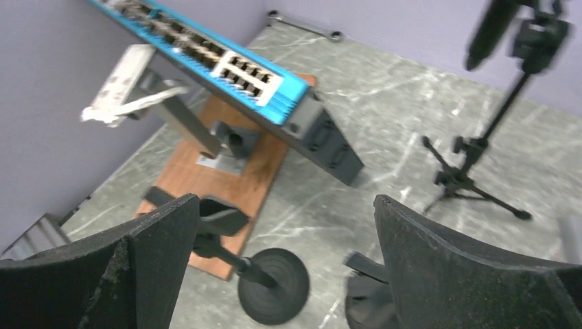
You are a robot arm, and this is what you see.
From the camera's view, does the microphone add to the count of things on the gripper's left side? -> no
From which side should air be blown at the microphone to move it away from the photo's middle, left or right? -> left
